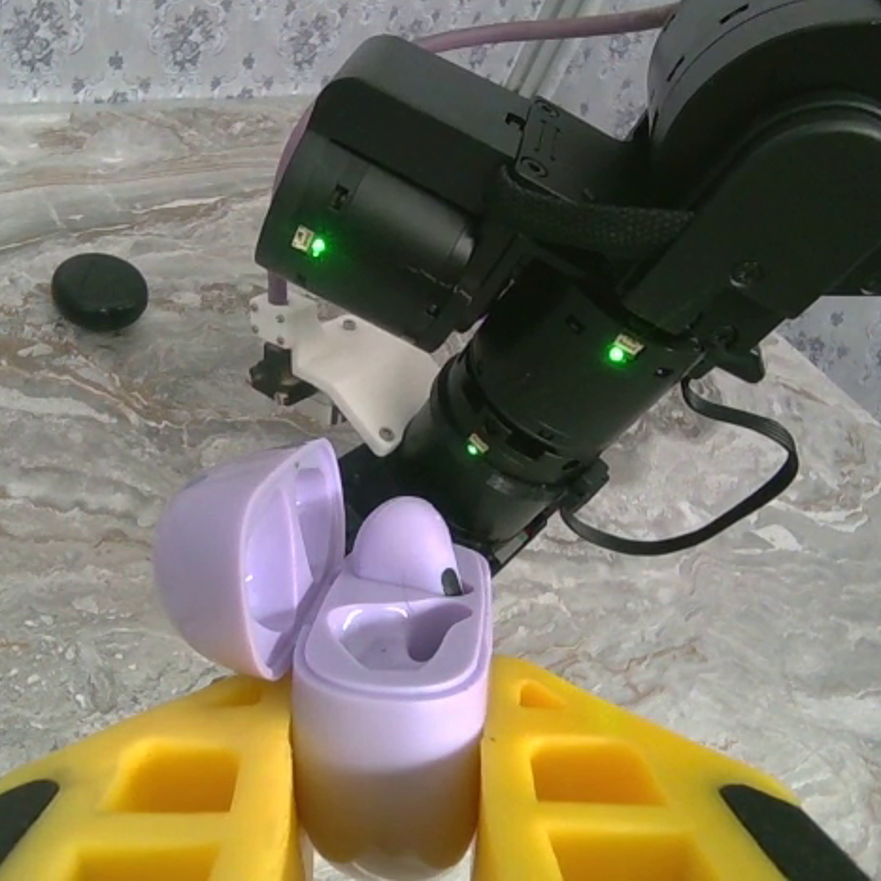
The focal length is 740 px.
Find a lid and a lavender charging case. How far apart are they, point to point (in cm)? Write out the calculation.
Lid: pixel (249, 540), depth ≈ 7.4 cm
Lavender charging case: pixel (376, 631), depth ≈ 8.3 cm
Offset across the image ≈ 1.7 cm
Depth offset = 8.3 - 7.4 = 0.9 cm
Distance = √(offset across the image² + depth offset²) = √(1.7² + 0.9²) = 1.9 cm
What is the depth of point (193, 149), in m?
0.533
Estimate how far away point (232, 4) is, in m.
0.569
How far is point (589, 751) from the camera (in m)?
0.069
